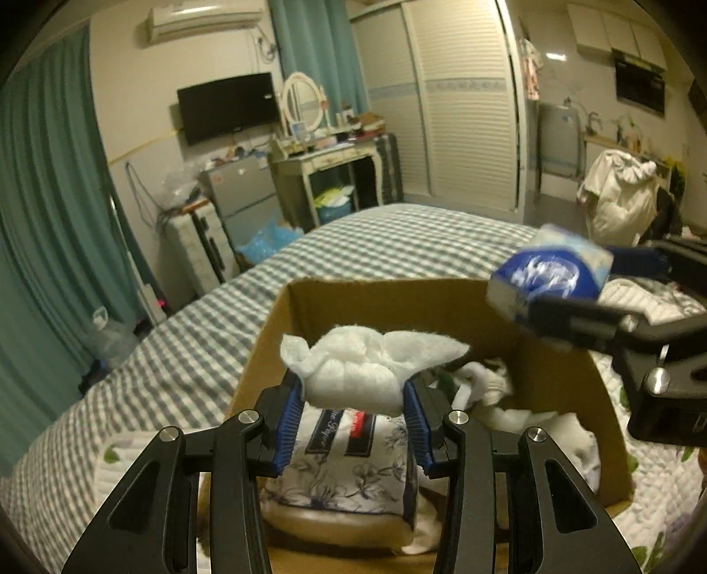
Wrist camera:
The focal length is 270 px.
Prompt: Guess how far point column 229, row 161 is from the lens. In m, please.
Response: 1.345 m

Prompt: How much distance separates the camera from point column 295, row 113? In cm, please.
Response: 172.8 cm

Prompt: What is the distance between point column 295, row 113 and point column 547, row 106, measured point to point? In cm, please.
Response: 251.8 cm

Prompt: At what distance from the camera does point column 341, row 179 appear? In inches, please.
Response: 86.2 in

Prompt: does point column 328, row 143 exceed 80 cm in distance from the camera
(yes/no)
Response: yes

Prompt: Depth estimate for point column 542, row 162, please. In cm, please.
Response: 211.8 cm

